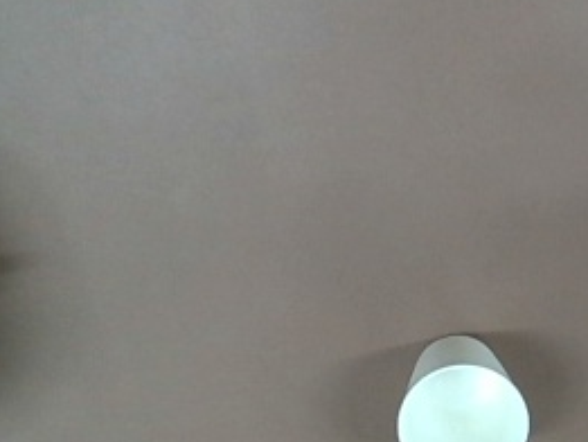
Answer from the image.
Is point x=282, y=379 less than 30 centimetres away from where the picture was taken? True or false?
False.

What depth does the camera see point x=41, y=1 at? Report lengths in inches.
22.9 inches.

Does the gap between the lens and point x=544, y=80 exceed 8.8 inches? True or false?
True.

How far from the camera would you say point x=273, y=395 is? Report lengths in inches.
24.2 inches.

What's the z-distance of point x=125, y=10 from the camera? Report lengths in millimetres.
576 millimetres.

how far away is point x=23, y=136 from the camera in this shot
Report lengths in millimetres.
602 millimetres.

